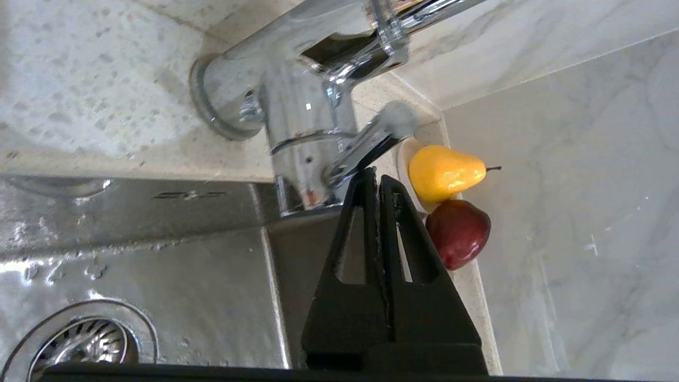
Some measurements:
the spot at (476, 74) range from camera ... 16.2 in
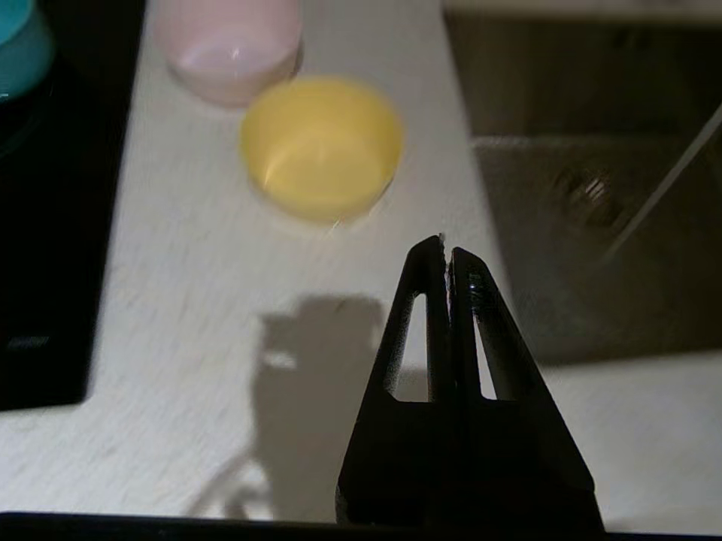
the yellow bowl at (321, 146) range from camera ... 16.0 in
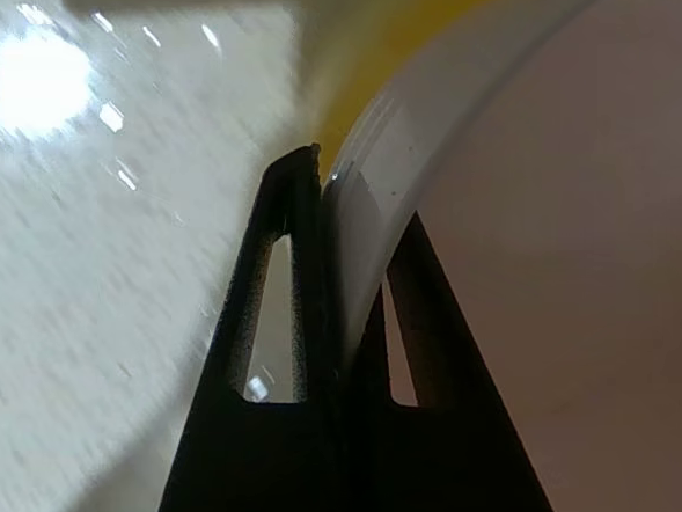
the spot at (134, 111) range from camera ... 7.1 in
